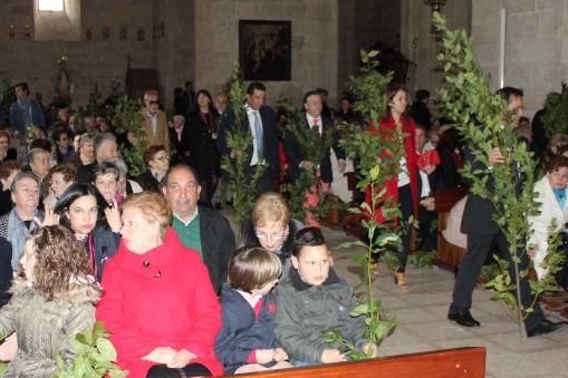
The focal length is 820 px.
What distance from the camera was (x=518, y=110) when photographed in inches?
267

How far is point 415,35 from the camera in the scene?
1849 centimetres

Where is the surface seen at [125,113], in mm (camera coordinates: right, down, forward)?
(-1965, -944, 9999)

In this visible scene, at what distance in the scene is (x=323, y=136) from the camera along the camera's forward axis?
31.3 feet

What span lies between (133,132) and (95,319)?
649 cm

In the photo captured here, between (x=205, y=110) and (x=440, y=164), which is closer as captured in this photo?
(x=440, y=164)

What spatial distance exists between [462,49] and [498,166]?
87 cm

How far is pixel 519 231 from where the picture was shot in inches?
234

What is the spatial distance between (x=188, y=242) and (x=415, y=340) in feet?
6.85

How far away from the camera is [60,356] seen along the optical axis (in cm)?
304

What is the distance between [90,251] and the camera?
467 cm

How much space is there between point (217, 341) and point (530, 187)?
9.51ft

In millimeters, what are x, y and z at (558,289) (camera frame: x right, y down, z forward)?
(2030, 750, 6322)

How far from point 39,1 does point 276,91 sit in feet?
38.5

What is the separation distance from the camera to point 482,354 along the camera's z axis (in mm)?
3185

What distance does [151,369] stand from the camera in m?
3.56

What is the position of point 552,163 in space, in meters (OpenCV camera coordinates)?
(2.13, -0.20, 6.77)

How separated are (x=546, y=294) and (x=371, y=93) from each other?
7.52 ft

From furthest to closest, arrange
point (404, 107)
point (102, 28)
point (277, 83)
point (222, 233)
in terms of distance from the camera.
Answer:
point (102, 28)
point (277, 83)
point (404, 107)
point (222, 233)

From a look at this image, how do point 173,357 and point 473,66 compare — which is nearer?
point 173,357

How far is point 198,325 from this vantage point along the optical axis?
3740 millimetres

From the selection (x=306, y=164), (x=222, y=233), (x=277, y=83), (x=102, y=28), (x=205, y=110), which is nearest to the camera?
(x=222, y=233)

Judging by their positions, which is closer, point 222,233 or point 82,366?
point 82,366
